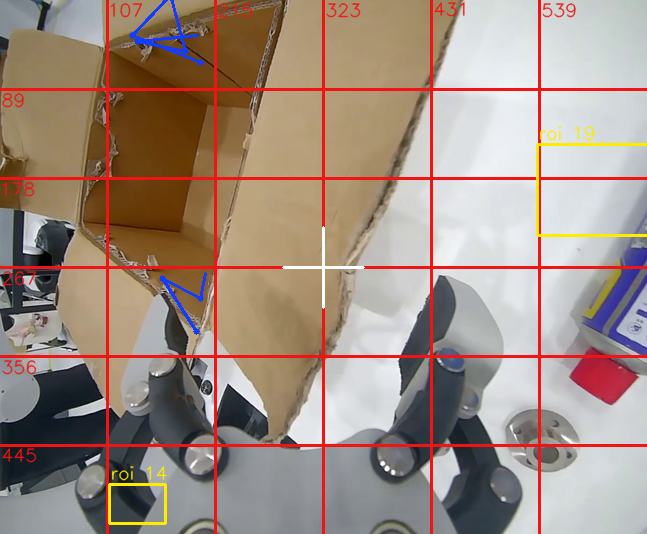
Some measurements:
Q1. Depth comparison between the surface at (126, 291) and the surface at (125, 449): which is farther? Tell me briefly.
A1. I'd go with the surface at (126, 291).

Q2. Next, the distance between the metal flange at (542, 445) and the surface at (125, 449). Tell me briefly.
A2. Around 295 mm.

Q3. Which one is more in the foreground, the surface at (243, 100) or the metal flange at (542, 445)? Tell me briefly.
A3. Closer: the metal flange at (542, 445)

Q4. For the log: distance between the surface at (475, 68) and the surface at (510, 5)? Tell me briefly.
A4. About 68 mm, straight-line.

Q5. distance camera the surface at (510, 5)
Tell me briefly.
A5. Somewhere near 227 mm.

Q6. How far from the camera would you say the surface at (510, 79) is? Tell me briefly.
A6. Around 232 mm.

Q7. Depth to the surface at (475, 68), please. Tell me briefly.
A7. 245 mm, roughly.

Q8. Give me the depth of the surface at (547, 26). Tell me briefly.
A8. 215 mm or so.

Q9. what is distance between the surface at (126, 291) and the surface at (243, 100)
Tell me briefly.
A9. They're about 284 mm apart.

